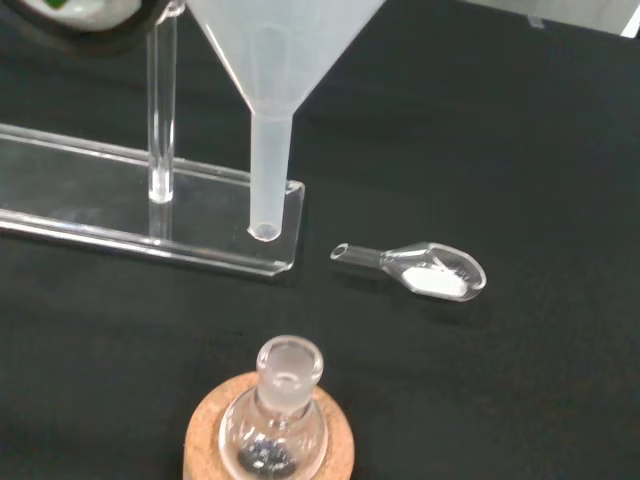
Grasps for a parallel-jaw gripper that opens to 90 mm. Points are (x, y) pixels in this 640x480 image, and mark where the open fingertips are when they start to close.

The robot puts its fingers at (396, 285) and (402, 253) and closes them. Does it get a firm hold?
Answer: Yes

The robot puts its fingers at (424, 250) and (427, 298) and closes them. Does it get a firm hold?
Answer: Yes

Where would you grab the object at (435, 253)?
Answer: [[372, 296], [389, 238]]

